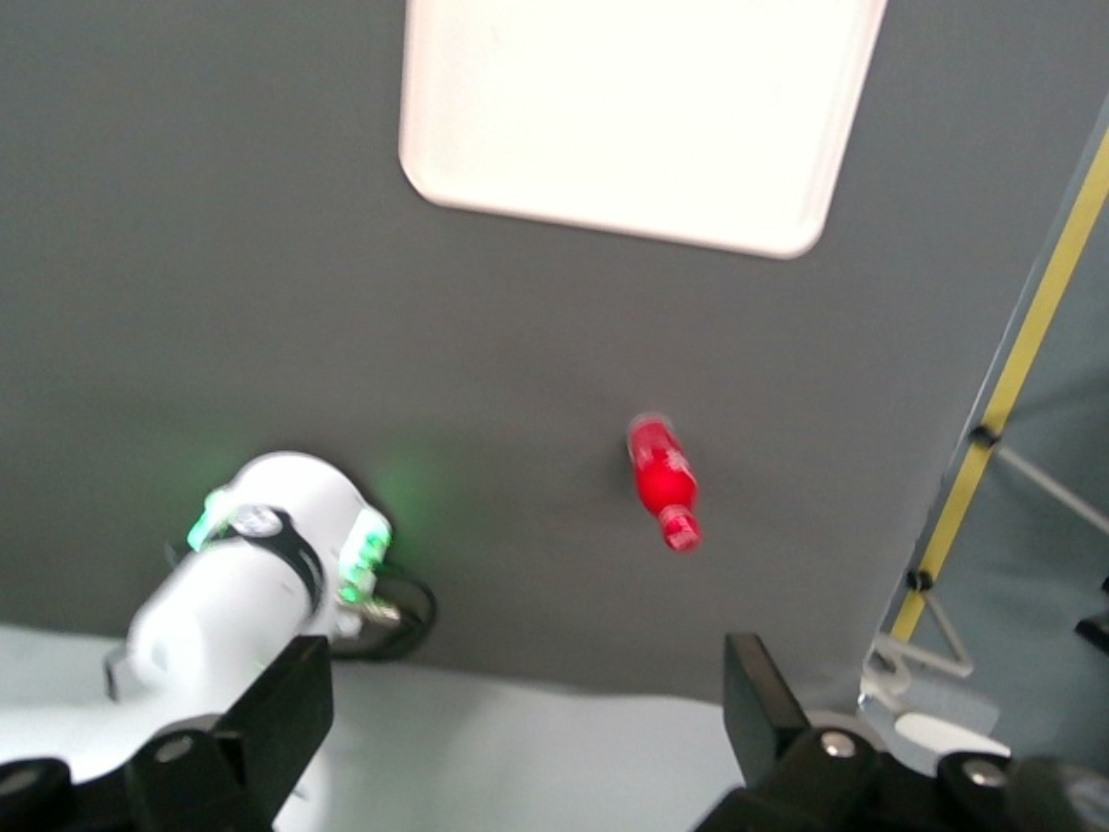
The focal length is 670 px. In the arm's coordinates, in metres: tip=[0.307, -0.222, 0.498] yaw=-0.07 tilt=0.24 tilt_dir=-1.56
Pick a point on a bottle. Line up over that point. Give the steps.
Bottle: at (664, 475)
Going straight down, the gripper lands at: (541, 278)
Error right in the picture ~ 0.102 m
Error up in the picture ~ -0.152 m
Picture right, in the arm's axes = (cos(yaw), sin(yaw)) = (cos(-0.07), sin(-0.07)) = (0.998, -0.070)
Picture up, in the arm's axes = (-sin(yaw), cos(yaw)) = (0.070, 0.998)
Move = error right * picture right + error up * picture up = 0.102 * (0.998, -0.070) + (-0.152) * (0.070, 0.998) = (0.091, -0.159) m
Goal = tip + move = (0.307, -0.222) + (0.091, -0.159) = (0.398, -0.381) m
Distance to move = sqrt(0.091**2 + (-0.159)**2) = 0.183 m
Lined up already (within 0.02 m)? 0.183 >= 0.02, so no
